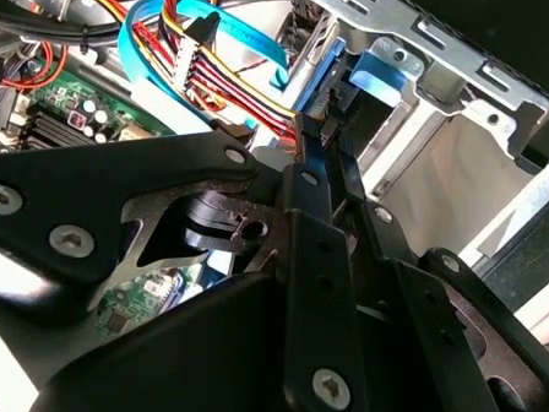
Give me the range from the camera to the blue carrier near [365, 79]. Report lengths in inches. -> 5.7
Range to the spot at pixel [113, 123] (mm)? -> 327
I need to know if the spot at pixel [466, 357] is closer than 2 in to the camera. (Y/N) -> N
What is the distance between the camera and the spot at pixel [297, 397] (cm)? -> 6.4
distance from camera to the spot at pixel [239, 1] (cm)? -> 22.1
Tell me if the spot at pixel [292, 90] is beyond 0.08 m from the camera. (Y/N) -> Y
